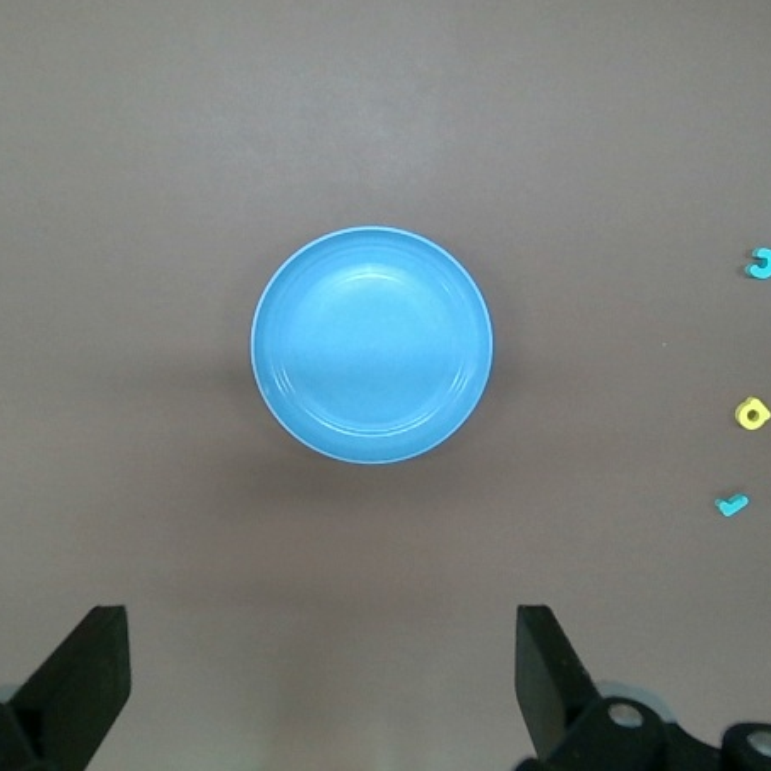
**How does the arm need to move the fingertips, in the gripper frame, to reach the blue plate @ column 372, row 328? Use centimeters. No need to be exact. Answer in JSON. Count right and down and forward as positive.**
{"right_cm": 2, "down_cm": -6, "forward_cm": 40}

